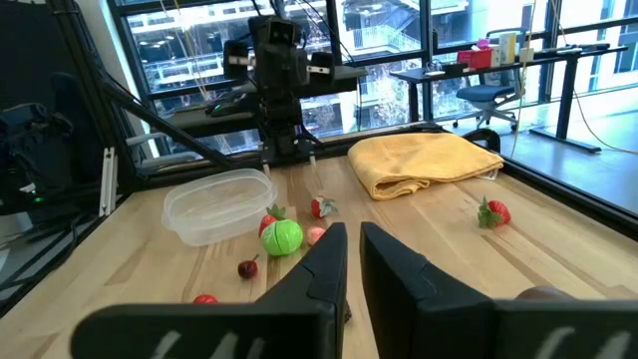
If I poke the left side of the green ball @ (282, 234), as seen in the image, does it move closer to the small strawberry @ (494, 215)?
yes
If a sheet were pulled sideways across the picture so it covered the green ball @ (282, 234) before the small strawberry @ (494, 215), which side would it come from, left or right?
left
